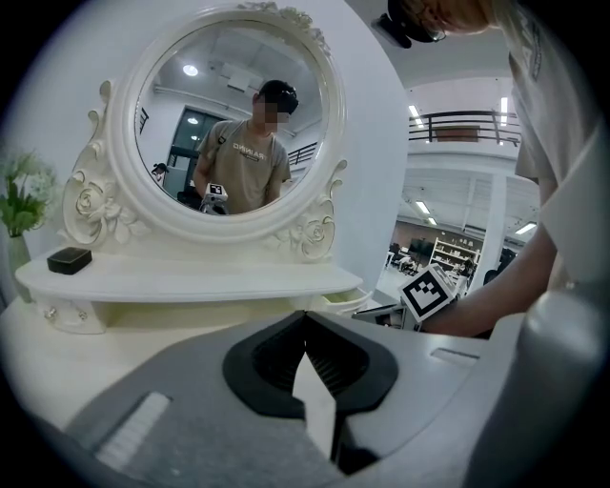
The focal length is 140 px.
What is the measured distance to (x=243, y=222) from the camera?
0.913 feet

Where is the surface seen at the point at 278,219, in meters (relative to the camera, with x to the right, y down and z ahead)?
(-0.060, -0.050, 0.321)

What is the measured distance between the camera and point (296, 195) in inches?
13.12

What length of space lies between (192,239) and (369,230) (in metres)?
0.652

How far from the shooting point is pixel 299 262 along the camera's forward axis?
410 millimetres

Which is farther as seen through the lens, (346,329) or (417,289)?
(417,289)

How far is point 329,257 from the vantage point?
479 millimetres

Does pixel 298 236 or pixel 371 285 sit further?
pixel 371 285

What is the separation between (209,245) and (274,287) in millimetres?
157

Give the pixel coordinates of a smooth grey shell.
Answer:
(191, 419)

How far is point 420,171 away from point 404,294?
323.7 centimetres

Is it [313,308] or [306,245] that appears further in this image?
[306,245]

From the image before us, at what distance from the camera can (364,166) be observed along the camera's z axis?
49.5 cm

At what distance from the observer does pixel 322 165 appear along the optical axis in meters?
0.355

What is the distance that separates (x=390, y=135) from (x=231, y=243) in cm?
85.0

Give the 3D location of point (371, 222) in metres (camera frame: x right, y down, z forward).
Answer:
(0.304, -0.089, 0.626)

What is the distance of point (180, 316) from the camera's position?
206mm

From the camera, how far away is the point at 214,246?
10.52 inches
